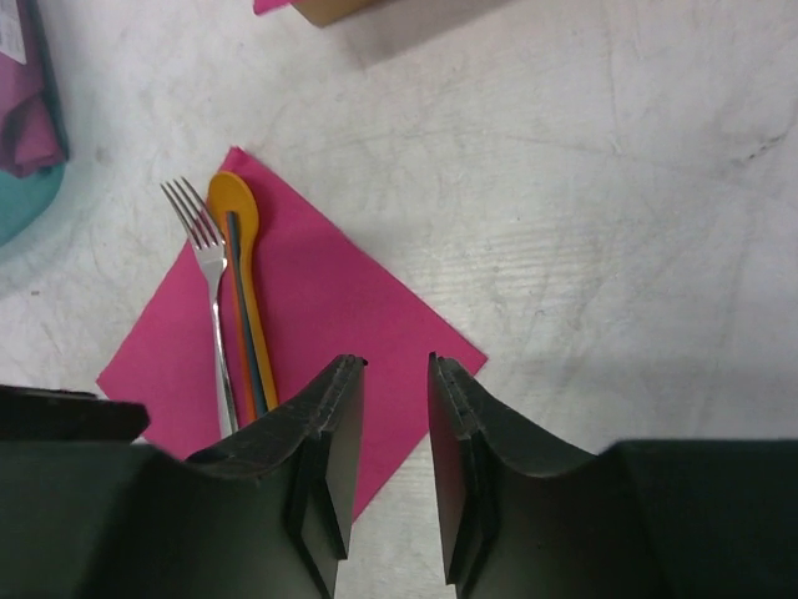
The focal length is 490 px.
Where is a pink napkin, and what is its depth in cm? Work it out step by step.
Location: (29, 142)
Edge pixels: (32, 29), (32, 172)
Apparent size = 172 - 29 = 143 px
Actual size ≈ 11.1 cm
Distance = focal length * actual size / apparent size = 490 * 11.1 / 143 = 38.0 cm
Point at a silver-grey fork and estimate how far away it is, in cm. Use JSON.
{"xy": [206, 240], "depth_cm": 31.7}
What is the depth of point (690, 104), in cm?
20.9
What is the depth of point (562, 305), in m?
0.229
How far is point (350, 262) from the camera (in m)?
0.274
